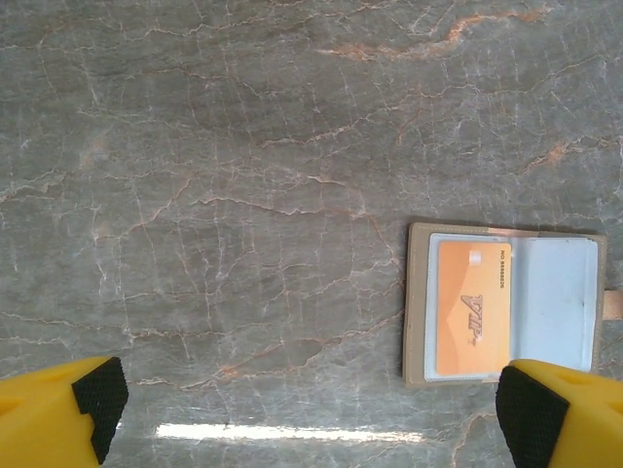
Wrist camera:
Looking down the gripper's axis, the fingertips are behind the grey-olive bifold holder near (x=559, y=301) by 14.8 cm.
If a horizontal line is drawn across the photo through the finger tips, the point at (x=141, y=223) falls above it.
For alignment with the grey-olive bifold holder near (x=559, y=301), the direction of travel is right.
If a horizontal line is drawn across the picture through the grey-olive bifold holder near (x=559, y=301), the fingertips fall below it.
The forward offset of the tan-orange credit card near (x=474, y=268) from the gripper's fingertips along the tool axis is 14.8 cm.
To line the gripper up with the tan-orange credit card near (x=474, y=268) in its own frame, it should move 10.6 cm to the right and 5.7 cm down.
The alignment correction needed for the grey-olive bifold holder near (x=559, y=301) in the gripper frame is 17.0 cm to the right and 8.2 cm down.
